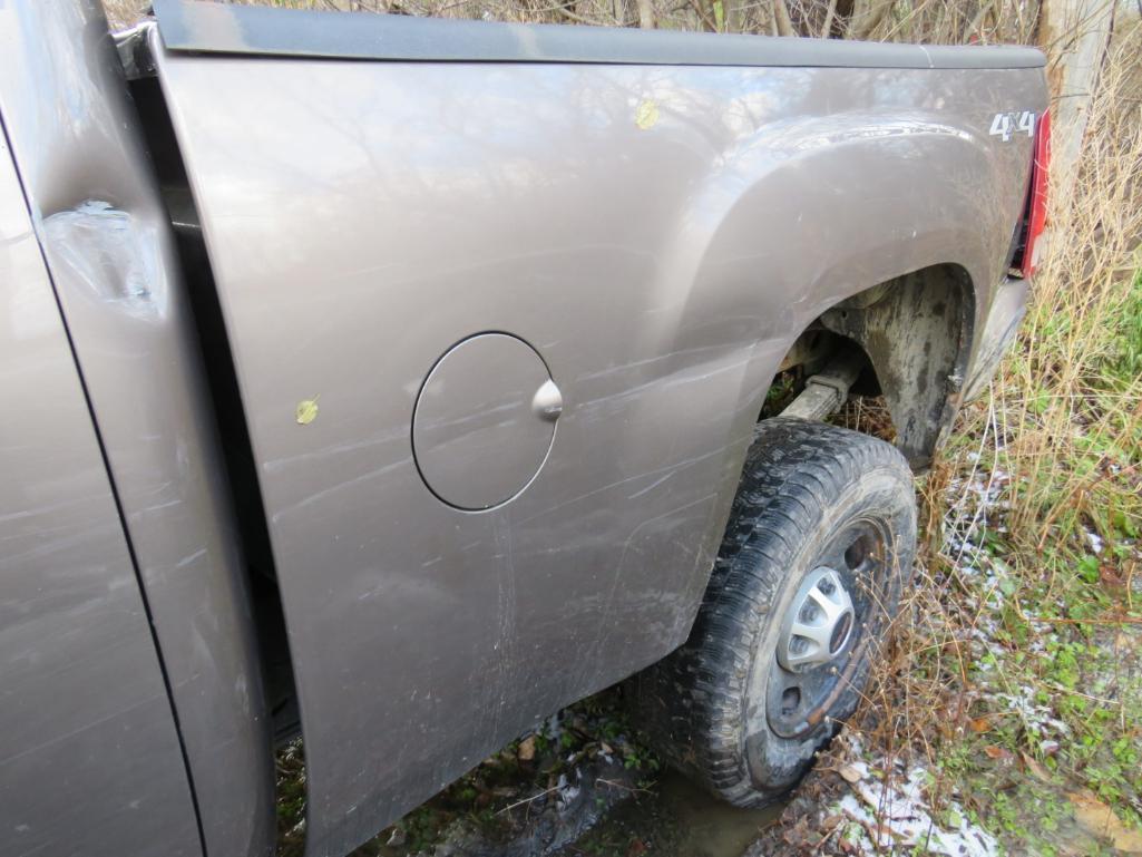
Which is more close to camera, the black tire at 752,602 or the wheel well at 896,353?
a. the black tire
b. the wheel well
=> a.
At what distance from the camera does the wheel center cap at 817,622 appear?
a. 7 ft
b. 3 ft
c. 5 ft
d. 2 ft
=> a.
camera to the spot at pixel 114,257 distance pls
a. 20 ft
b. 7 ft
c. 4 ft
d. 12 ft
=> c.
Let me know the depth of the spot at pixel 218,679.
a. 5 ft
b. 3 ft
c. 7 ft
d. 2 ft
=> a.
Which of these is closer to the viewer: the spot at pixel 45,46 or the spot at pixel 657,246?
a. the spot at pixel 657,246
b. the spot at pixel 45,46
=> b.
